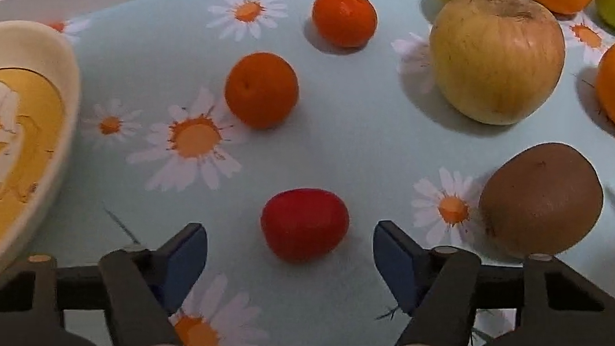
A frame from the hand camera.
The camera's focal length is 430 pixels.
Prompt: gripper aperture needed for the red fruit? No need to be exact.
Response: The breadth of the red fruit is about 4 cm.

Prompt: please estimate depth for the red fruit
No need to be exact.
Response: In this image, the depth of the red fruit is roughly 17 cm.

